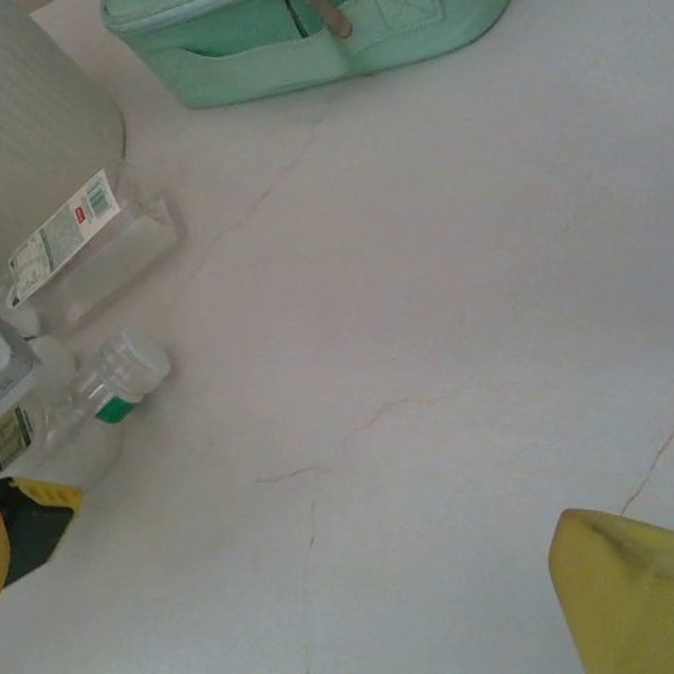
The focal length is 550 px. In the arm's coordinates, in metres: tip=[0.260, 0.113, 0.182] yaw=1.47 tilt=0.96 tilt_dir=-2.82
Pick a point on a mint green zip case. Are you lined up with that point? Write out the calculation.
Mint green zip case: pixel (219, 52)
Going straight down, the gripper lands at: (479, 548)
Offset right in the image ≈ -0.108 m
Offset up in the image ≈ 0.287 m
Image right, in the arm's axes = (cos(yaw), sin(yaw)) = (cos(1.47), sin(1.47)) = (0.101, 0.995)
Image up, in the arm's axes = (-sin(yaw), cos(yaw)) = (-0.995, 0.101)
Move = offset right × image right + offset up × image up = -0.108 × (0.101, 0.995) + 0.287 × (-0.995, 0.101) = (-0.296, -0.078) m
New position = tip + move = (0.260, 0.113) + (-0.296, -0.078) = (-0.036, 0.035) m
Length of the move = √((-0.296)² + (-0.078)²) = 0.306 m
Lined up (within 0.02 m)? 0.306 ≥ 0.02, so no
